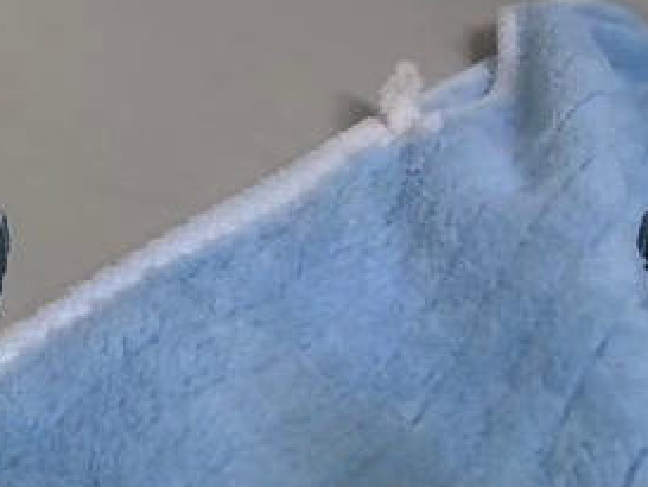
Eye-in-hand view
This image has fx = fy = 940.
For the log: distance between the cloth @ x=423, y=378 and the surface at x=48, y=454? Measure in cm.
=> 7.1
What is the distance between the camera and the cloth @ x=423, y=378? Measure in cm.
=> 17.4
In this picture, how far from the camera is the surface at x=487, y=219? Measure in cm.
=> 21.7
Camera distance of the surface at x=48, y=454? Measure in cm.
=> 13.0
what is distance between the surface at x=447, y=454 and the surface at x=582, y=281
Measure in cm.
=> 6.3
Depth of the surface at x=342, y=176 from the viewer? Measure in cm.
=> 21.8
between the surface at x=302, y=217 and the surface at x=447, y=454 which is further from camera
=> surface at x=302, y=217
